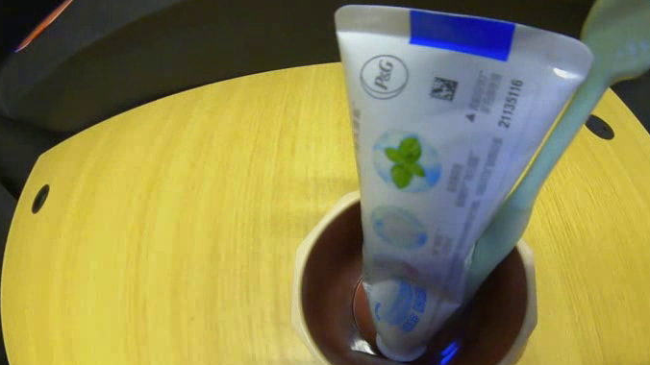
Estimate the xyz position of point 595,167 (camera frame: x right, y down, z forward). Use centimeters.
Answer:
(27.3, -3.7, 22.7)

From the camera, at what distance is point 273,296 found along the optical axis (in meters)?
0.24

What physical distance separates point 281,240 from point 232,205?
2.73 inches

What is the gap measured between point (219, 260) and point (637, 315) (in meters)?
0.41

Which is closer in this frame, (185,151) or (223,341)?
(223,341)

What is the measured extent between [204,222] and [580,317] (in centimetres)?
36.4

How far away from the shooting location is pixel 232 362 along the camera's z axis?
21.5 centimetres

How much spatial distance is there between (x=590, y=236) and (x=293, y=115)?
0.33 metres

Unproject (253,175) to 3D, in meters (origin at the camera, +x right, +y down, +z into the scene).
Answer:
(-0.072, -0.011, 0.300)

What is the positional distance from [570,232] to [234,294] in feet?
1.02

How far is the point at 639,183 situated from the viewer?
20.5 cm

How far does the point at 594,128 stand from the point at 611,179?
8.1cm

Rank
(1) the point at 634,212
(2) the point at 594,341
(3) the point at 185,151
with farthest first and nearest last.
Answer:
(3) the point at 185,151 > (1) the point at 634,212 > (2) the point at 594,341

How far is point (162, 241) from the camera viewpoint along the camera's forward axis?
28.9cm

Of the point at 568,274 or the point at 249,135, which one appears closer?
the point at 568,274

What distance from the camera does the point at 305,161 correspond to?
294mm

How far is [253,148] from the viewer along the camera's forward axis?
31.8 cm

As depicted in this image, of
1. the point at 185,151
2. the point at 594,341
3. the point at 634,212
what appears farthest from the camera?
the point at 185,151

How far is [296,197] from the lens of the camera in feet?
0.91

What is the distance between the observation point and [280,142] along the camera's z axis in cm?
31.3

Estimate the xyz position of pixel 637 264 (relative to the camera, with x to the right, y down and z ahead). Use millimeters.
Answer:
(294, 72, 166)

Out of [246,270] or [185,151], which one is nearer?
[246,270]

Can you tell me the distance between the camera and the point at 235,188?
29.7 centimetres
